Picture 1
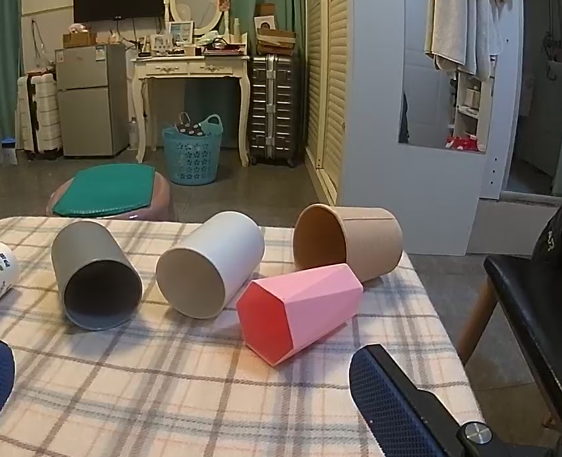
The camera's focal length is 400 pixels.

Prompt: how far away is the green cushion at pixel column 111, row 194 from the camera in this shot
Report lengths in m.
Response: Somewhere near 0.75 metres.

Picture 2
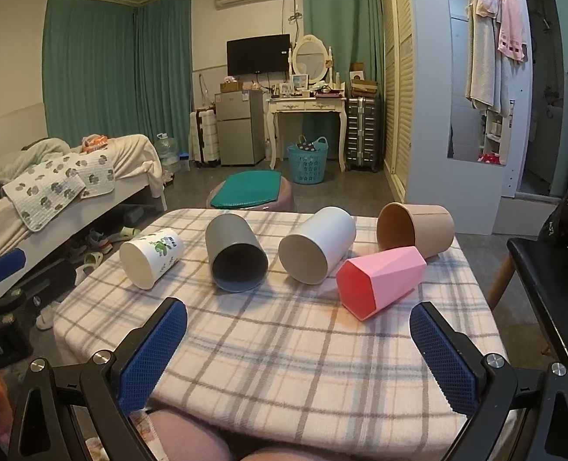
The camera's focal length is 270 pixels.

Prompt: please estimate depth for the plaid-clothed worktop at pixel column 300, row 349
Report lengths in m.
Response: Somewhere near 0.25 metres.

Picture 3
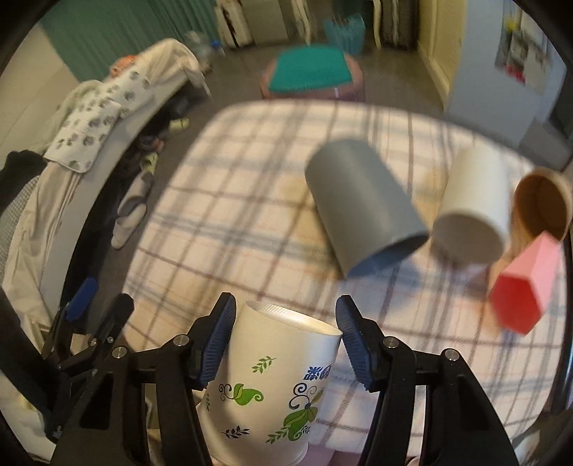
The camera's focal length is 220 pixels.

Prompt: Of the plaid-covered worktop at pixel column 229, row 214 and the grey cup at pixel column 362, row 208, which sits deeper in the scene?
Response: The plaid-covered worktop.

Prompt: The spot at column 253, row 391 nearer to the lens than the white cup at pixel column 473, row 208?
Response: yes

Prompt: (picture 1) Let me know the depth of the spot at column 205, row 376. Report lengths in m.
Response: It's about 0.29 metres away.

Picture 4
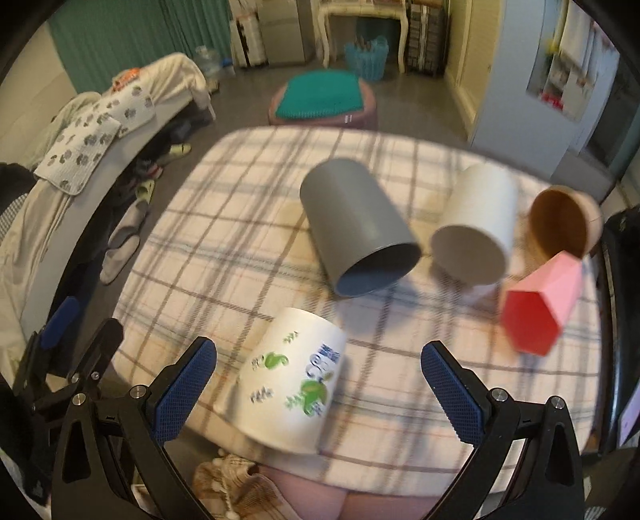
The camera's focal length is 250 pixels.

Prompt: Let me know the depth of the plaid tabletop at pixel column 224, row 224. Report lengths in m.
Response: Close to 0.26 metres.

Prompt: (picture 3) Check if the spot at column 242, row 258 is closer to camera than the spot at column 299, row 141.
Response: yes

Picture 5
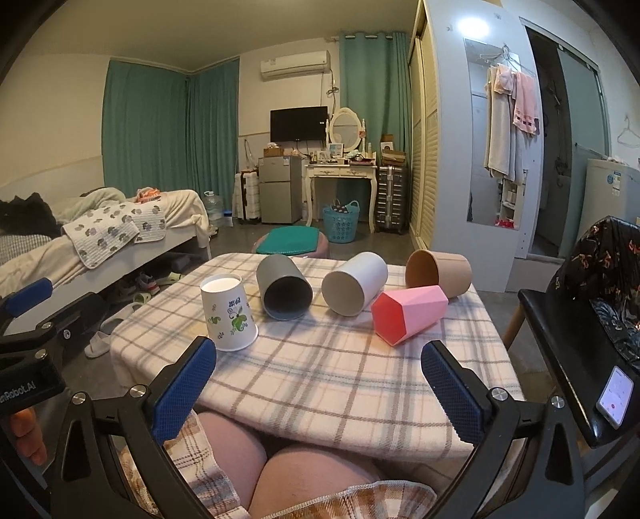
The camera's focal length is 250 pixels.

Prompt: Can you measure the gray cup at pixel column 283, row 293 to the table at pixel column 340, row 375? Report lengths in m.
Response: Close to 0.18 metres.

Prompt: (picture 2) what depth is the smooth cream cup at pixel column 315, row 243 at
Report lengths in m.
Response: 0.30 metres from the camera.

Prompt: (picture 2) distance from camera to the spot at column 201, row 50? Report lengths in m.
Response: 2.65 metres, roughly.

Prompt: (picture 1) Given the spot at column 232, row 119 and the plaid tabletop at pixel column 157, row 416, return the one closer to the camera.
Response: Pretty sure it's the plaid tabletop at pixel column 157, row 416.

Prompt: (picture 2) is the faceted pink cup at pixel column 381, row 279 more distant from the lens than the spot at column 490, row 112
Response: no

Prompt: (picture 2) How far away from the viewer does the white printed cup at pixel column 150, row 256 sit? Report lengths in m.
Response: Roughly 0.32 metres.

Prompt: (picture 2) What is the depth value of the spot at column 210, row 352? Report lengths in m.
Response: Depth: 0.25 metres.

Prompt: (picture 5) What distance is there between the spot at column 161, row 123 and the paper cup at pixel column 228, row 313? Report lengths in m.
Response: About 3.73 metres, straight-line.

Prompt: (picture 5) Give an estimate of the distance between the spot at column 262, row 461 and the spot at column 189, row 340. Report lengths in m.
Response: Around 0.19 metres, point to point.

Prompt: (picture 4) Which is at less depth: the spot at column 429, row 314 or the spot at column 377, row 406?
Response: The spot at column 377, row 406 sits closer.

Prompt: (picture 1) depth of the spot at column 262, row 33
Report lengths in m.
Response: Its depth is about 2.36 metres.

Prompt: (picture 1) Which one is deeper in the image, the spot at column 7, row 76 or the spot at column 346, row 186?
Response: The farther one is the spot at column 7, row 76.

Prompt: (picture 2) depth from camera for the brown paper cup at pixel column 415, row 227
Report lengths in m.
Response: 0.30 metres or so.

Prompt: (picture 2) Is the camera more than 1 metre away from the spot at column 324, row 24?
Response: yes

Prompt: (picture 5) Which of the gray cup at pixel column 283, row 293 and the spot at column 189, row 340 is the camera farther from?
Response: That's the gray cup at pixel column 283, row 293.

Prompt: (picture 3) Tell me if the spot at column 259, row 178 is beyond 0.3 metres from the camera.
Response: no

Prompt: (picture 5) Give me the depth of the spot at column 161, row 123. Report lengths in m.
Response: It's about 2.51 metres away.

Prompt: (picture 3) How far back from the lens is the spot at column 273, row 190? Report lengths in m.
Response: Somewhere near 0.23 metres.

